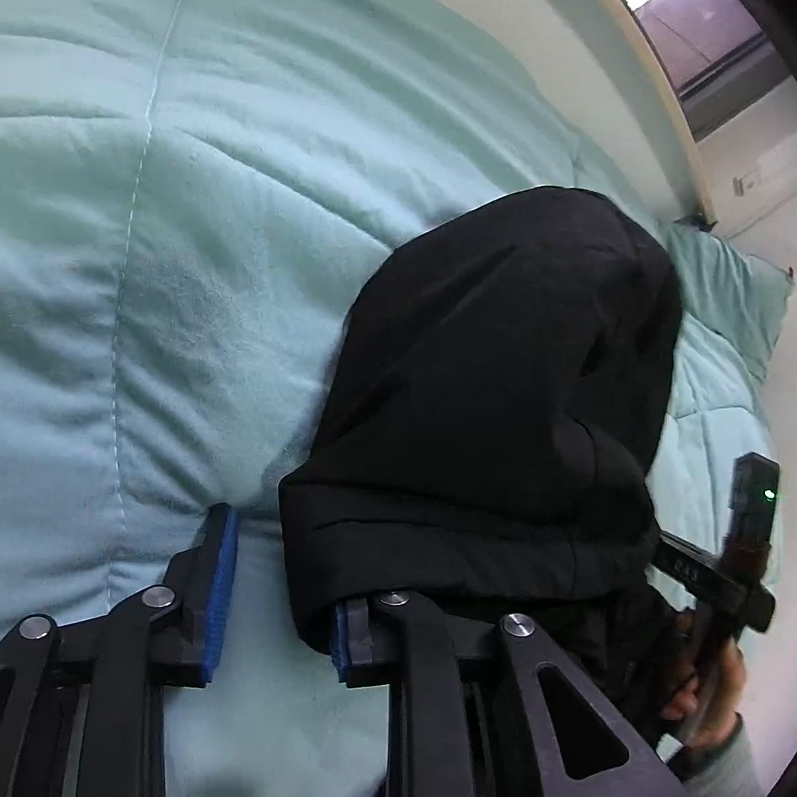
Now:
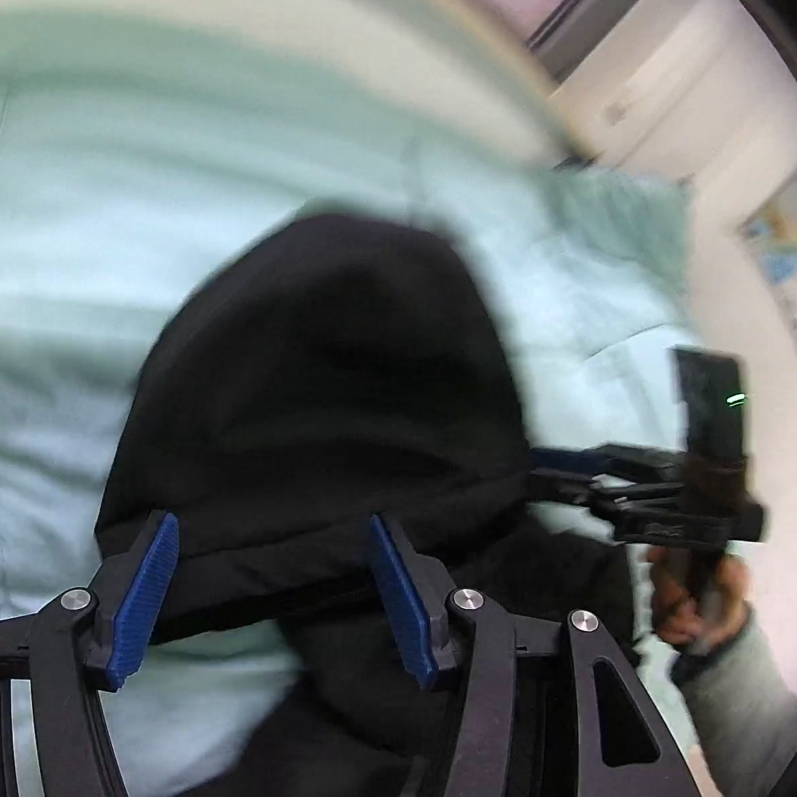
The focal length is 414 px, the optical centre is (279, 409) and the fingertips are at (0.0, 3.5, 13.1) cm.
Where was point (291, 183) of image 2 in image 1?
[488, 153]
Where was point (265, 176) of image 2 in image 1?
[465, 137]
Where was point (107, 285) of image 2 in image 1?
[332, 174]
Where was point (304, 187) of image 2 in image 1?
[497, 161]
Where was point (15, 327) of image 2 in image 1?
[229, 174]
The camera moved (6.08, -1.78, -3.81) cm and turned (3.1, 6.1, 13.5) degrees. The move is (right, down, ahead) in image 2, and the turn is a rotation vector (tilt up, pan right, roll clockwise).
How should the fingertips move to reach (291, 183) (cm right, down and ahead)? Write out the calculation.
Same point in image 1: (488, 153)
Lens distortion: too large to triangulate
Estimated depth ≈ 25.8 cm
Right of the camera ≈ 0.9 cm
Down from the camera ≈ -15.7 cm
From the fingertips = (right, down, depth) - fingertips = (0.9, -15.7, 25.8) - (0.0, 3.5, 13.1) = (0.9, -19.2, 12.7) cm
Is that point where the fingertips would close? no
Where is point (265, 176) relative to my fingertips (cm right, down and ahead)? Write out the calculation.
Same point in image 1: (465, 137)
Lens distortion: too large to triangulate
Estimated depth ≈ 24.6 cm
Right of the camera ≈ -1.0 cm
Down from the camera ≈ -15.6 cm
From the fingertips = (right, down, depth) - fingertips = (-1.0, -15.6, 24.6) - (0.0, 3.5, 13.1) = (-1.0, -19.1, 11.5) cm
Is that point where the fingertips would close? no
